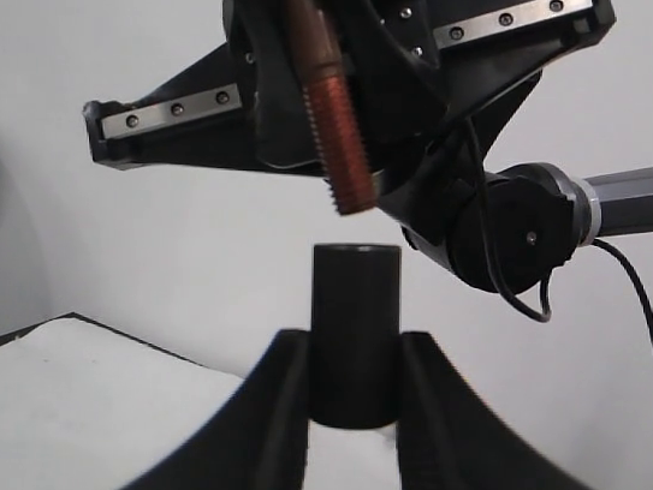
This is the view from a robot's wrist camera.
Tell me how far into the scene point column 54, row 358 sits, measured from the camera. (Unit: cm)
It's about 72.8 centimetres away.
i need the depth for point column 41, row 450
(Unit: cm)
Looks like 56.2 centimetres.
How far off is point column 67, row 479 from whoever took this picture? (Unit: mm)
537 millimetres, roughly.
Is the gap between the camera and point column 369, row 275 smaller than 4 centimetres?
no
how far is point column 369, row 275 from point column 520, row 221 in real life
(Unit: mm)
It's about 203 millimetres.
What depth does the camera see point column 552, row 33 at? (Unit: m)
0.176 metres, roughly.
